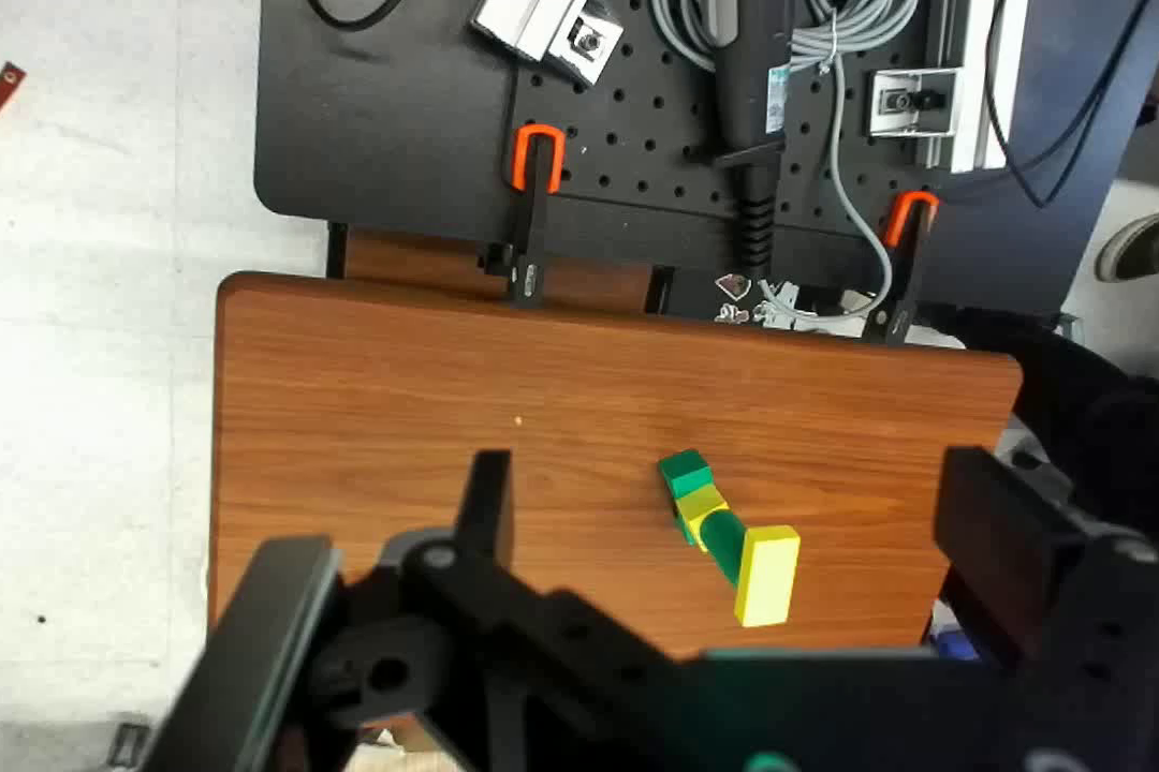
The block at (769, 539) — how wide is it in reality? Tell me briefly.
3.2 centimetres, roughly.
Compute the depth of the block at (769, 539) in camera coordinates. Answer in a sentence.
Its depth is about 46.4 centimetres.
